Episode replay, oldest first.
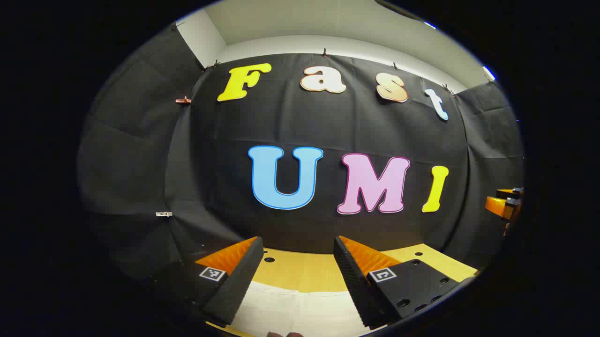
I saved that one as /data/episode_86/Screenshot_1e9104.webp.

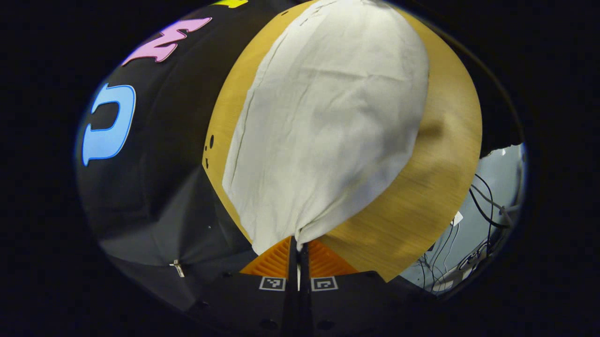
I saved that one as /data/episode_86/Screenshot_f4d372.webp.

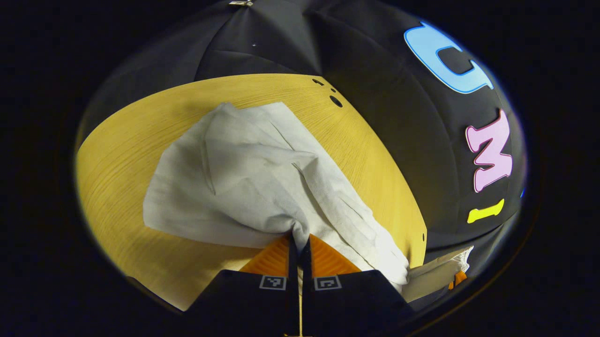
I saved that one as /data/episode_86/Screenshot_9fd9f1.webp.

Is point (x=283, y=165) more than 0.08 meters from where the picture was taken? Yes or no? yes
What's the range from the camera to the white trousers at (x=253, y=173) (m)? 0.143
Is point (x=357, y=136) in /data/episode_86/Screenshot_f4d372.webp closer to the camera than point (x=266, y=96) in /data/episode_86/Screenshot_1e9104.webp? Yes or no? yes
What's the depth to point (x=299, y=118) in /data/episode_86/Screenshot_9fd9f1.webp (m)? 0.247
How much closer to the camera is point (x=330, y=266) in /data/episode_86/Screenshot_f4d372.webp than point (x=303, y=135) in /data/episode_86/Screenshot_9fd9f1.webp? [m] 0.140
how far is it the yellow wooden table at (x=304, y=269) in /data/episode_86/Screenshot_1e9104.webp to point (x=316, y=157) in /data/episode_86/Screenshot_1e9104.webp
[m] 0.598
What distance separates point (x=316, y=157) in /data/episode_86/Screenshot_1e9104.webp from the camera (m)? 0.604
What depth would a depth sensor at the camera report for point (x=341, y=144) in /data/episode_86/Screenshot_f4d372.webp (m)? 0.123
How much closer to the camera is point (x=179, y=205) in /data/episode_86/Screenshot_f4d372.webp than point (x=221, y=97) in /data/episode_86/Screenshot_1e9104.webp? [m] 0.140
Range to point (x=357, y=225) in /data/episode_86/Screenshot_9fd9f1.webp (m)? 0.204
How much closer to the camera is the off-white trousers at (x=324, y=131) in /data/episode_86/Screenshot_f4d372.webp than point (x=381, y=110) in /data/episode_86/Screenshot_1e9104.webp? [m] 0.460
